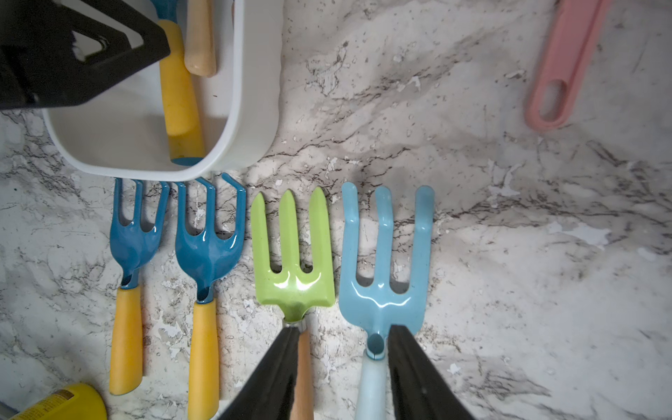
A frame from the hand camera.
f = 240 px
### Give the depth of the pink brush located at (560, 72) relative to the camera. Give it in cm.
about 14.1 cm

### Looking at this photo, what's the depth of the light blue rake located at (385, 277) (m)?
about 0.173 m

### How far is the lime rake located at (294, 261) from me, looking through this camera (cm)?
about 19.0 cm

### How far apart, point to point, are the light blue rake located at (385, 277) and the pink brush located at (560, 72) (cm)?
about 16.1 cm

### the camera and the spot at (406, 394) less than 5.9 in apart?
yep

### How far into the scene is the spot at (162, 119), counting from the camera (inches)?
about 8.6 in

